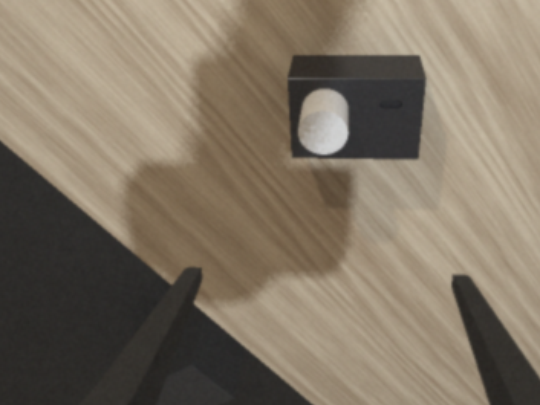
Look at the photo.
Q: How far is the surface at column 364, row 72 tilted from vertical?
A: 2°
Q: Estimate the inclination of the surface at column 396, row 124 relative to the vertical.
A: 90°
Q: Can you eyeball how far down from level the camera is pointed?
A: 52°
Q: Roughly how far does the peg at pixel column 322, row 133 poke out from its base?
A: 26 mm
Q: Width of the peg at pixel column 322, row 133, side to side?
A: 26 mm
